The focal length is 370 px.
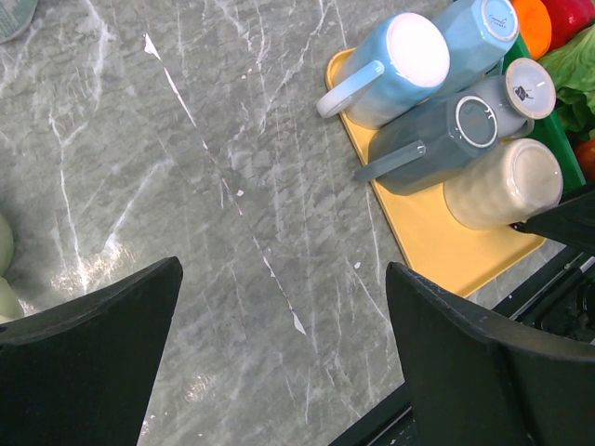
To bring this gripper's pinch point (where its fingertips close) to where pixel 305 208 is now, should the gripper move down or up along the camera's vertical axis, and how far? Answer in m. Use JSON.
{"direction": "up", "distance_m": 0.035}

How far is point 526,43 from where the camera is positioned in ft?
1.450

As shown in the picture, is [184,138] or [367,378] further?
[367,378]

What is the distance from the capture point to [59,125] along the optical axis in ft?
1.011

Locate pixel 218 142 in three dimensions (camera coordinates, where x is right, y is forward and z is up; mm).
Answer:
(-75, 352, 80)

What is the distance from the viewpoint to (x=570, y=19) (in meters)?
0.457

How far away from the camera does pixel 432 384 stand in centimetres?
9.8

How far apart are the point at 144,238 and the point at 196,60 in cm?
18.1

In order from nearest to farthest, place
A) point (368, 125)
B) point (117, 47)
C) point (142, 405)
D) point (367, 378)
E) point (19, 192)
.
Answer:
point (142, 405)
point (19, 192)
point (117, 47)
point (367, 378)
point (368, 125)

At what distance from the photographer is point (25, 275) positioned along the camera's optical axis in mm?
286

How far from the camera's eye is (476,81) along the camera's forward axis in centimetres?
39.3

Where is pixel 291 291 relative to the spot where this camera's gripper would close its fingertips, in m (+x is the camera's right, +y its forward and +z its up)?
(0.001, 0.207, -0.047)

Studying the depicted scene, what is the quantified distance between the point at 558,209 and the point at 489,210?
0.240ft

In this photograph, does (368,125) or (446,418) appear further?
(368,125)

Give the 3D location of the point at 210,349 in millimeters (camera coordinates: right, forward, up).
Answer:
(-77, 324, -111)

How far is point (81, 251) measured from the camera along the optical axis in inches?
11.85

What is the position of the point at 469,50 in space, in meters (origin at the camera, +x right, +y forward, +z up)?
(0.167, 0.348, 0.169)

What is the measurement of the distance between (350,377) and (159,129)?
0.995 ft

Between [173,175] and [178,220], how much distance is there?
42mm

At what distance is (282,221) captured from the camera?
362mm

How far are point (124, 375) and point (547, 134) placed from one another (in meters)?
0.509

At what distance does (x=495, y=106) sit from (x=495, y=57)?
5.0cm

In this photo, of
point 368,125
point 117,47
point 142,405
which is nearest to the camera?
point 142,405

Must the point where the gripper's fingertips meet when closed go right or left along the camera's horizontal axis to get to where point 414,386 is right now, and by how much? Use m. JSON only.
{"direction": "right", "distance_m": 0.043}

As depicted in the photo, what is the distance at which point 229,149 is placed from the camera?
0.354 m

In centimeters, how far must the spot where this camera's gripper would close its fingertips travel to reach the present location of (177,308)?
20.5

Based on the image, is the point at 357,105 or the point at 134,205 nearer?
the point at 134,205
